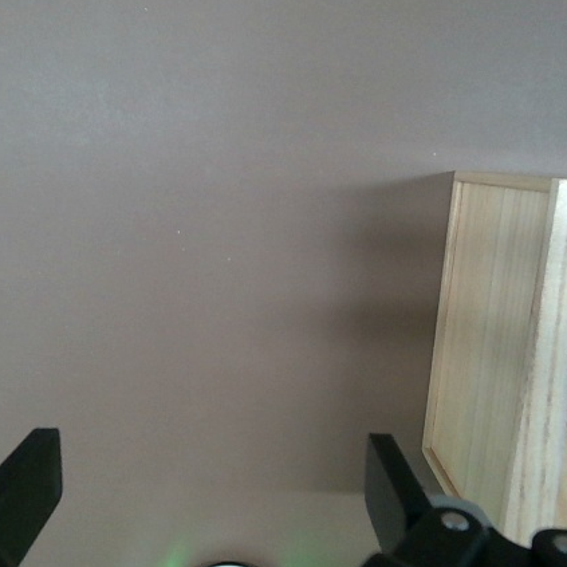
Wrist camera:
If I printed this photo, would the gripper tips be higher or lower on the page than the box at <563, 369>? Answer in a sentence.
The gripper tips are lower in the photo.

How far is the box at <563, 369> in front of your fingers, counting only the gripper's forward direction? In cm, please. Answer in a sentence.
The along-axis distance from the fingertips to the box at <563, 369> works out to 23.4 cm.

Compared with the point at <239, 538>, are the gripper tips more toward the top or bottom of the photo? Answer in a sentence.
The gripper tips are closer to the top edge than the point at <239, 538>.

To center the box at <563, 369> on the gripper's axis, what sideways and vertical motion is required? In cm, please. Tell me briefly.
The gripper should go 25.6 cm right and 3.8 cm down.

